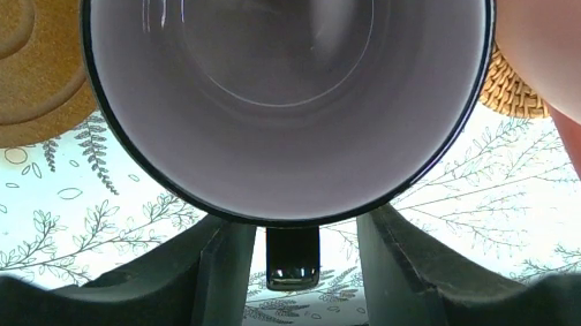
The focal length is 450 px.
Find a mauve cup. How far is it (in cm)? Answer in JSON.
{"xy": [288, 10], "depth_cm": 16.4}
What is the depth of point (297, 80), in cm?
16.8
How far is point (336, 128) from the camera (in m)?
0.134
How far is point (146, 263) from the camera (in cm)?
8.4
